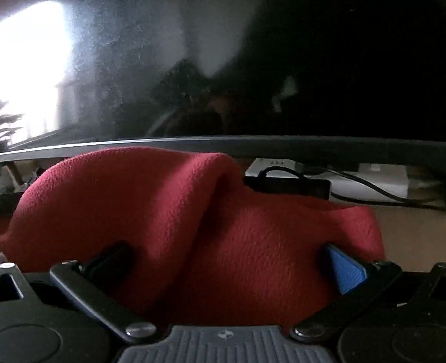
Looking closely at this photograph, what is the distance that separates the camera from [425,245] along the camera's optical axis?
21.4cm

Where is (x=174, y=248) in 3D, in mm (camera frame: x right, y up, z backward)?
(-22, -30, -128)

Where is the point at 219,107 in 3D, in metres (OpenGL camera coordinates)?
(-0.002, 0.057, -0.221)

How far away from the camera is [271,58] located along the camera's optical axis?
0.622 ft

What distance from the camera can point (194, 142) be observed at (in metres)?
0.241

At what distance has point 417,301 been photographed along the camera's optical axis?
60 mm

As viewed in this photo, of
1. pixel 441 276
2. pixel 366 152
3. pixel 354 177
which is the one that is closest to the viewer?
pixel 441 276

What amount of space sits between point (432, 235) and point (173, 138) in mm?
261

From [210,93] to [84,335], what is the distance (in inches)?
7.74

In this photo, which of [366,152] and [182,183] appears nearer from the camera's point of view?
[182,183]

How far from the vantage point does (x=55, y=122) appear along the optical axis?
0.297m

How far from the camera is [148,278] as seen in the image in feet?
0.393

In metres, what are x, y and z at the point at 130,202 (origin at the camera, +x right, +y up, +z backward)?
(-0.046, -0.011, -0.139)

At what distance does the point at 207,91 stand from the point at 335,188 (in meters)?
0.174

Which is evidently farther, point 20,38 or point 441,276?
point 20,38

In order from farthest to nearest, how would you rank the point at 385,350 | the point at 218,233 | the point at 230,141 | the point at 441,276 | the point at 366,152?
the point at 230,141 > the point at 366,152 > the point at 218,233 > the point at 441,276 > the point at 385,350

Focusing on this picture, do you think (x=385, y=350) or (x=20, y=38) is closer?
(x=385, y=350)

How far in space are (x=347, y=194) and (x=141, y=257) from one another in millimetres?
240

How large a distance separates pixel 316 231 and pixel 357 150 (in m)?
0.097

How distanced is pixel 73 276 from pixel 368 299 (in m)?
0.088

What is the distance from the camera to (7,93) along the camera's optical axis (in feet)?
1.037

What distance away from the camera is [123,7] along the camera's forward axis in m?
0.209

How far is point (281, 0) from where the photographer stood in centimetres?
16.8
